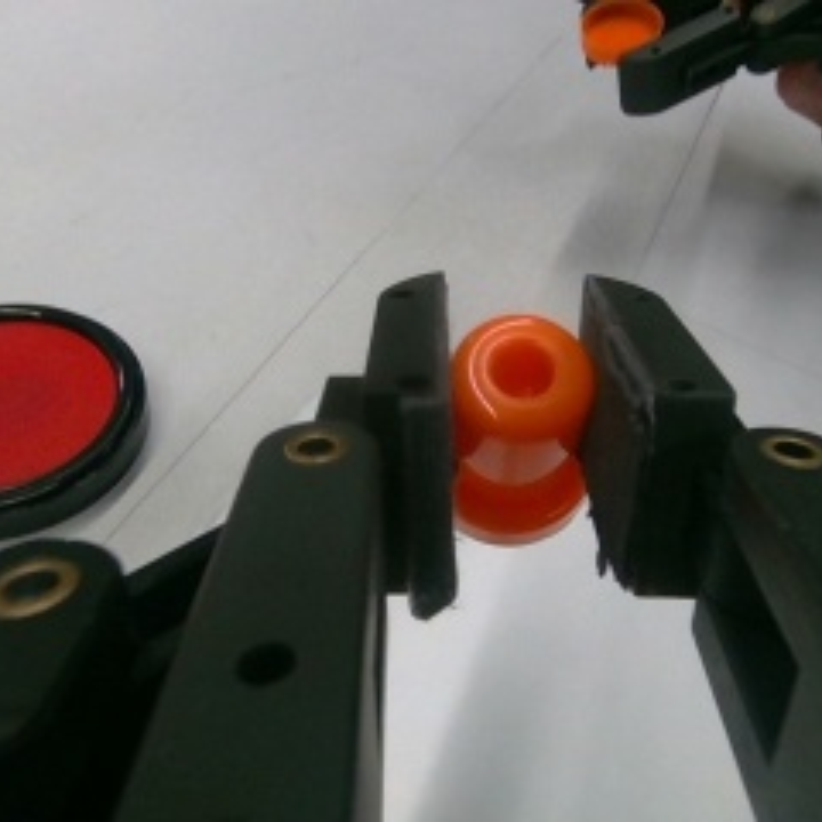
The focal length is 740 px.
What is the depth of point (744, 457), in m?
0.073
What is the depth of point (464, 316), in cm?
25.6
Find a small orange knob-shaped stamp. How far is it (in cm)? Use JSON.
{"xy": [518, 361], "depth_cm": 10.1}
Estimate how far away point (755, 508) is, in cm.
6.9
